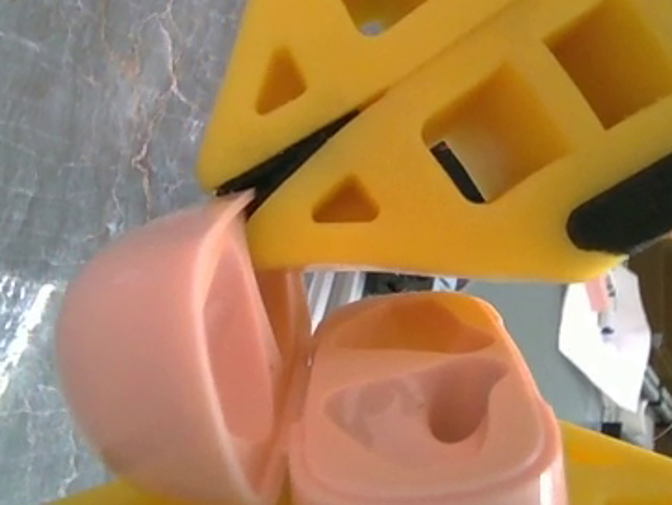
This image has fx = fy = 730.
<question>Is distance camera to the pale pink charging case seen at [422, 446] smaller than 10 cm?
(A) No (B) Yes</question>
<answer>(B)</answer>
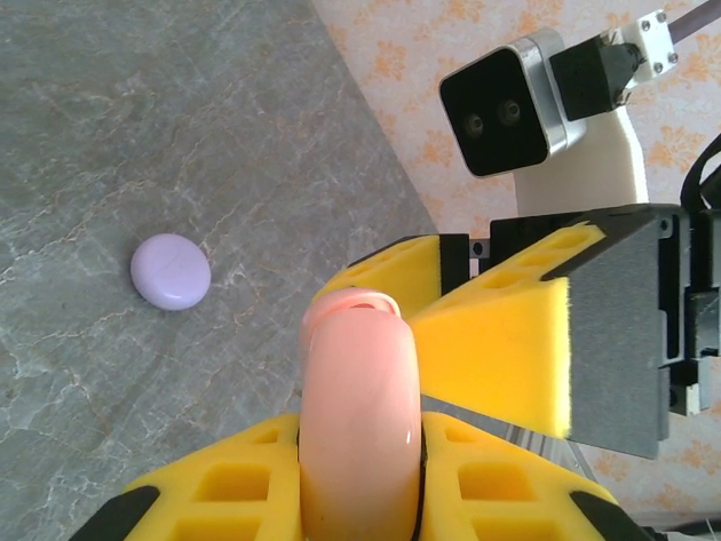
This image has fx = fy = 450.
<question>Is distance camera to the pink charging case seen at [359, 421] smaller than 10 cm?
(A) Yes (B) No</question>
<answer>(A)</answer>
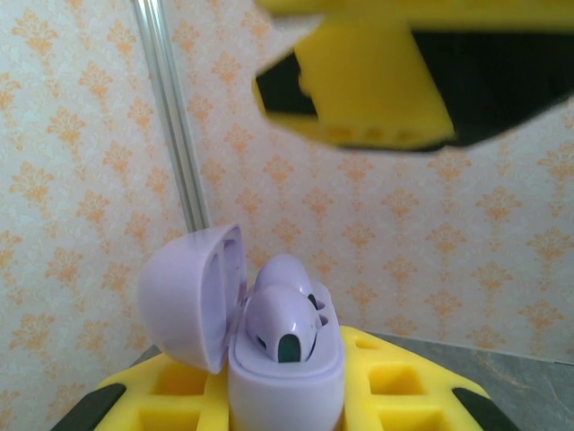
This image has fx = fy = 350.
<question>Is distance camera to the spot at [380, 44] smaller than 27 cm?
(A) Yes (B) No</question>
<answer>(A)</answer>
